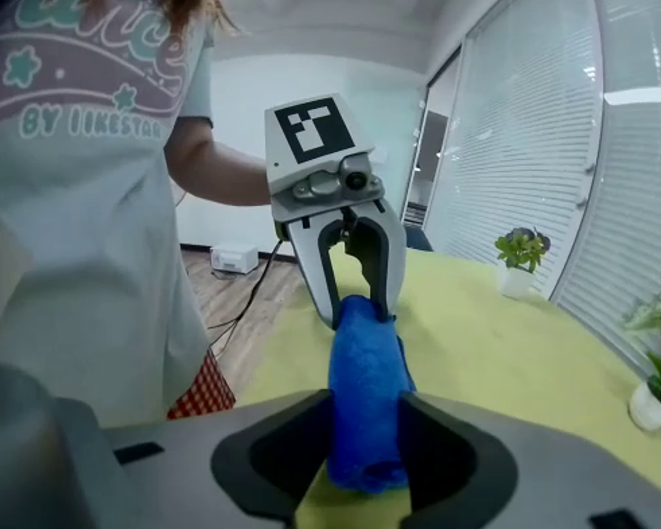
(1) distance camera the towel at <362, 378>
[centimetres]
Solution: approximately 10.4 cm
(2) At what distance from the camera does the spot at <454, 281> appear? [centimetres]
Solution: approximately 38.6 cm
(3) Say the depth of the spot at <461, 412>. [centimetres]
Solution: approximately 6.0 cm
(4) Estimate the camera's range to the spot at <284, 156>. [centimetres]
Solution: approximately 15.3 cm
